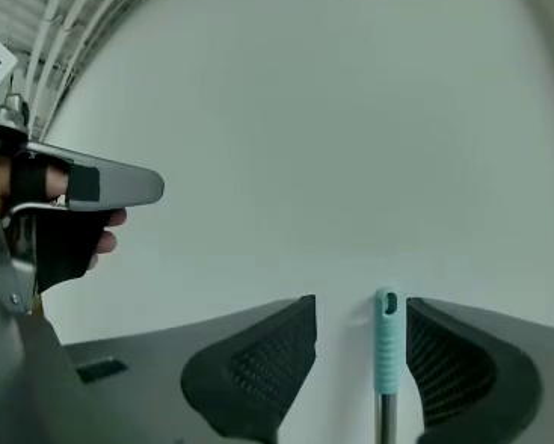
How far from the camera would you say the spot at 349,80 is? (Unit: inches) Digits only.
9.2
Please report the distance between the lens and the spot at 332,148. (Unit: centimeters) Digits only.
24.0
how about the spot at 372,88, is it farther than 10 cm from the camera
Yes
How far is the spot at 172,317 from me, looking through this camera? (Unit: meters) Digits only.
0.389
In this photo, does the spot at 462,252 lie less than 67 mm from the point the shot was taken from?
No
